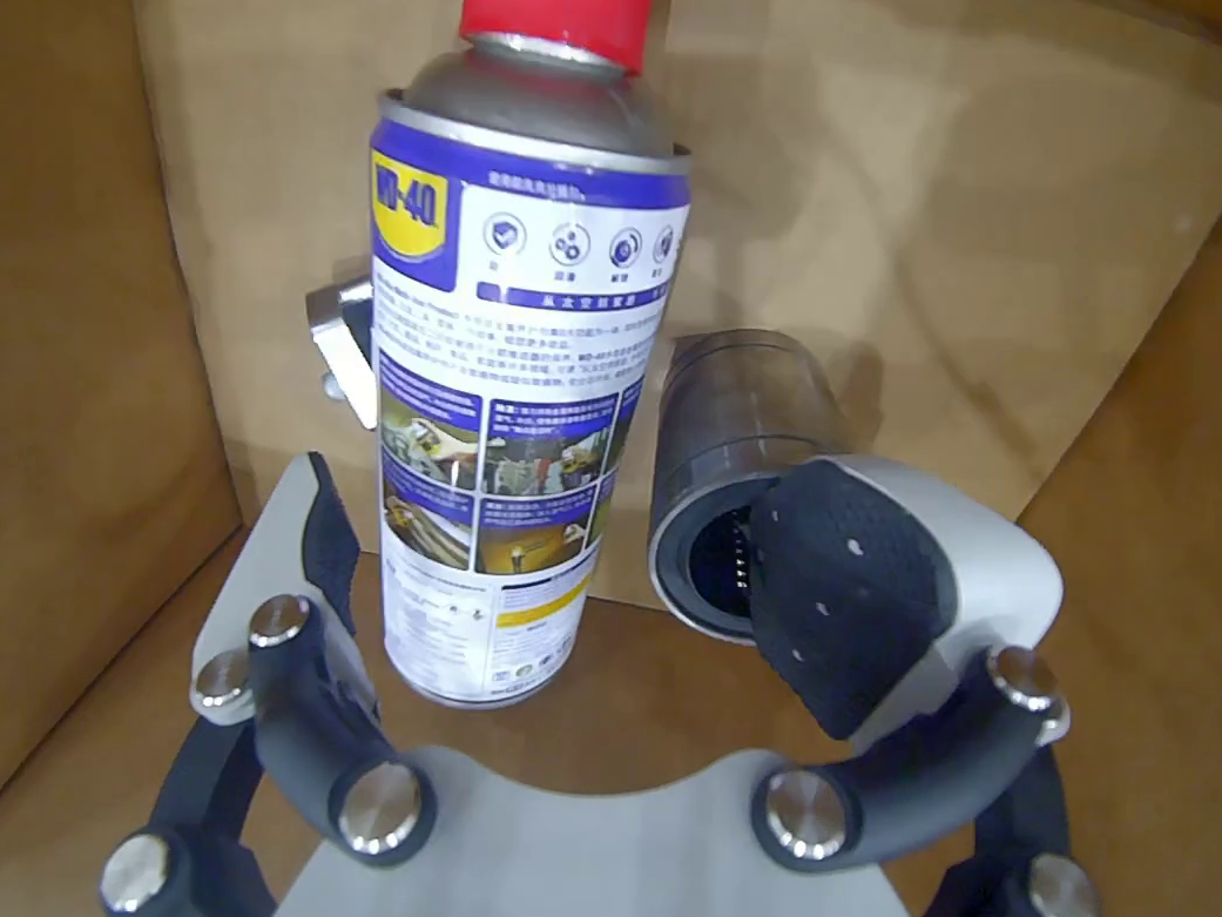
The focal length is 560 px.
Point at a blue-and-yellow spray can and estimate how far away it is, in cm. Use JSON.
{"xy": [520, 391], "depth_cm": 10.7}
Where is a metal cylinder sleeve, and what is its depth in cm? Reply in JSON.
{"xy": [726, 450], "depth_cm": 11.7}
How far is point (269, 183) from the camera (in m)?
0.155
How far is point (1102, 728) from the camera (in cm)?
13.9
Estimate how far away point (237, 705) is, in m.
0.072
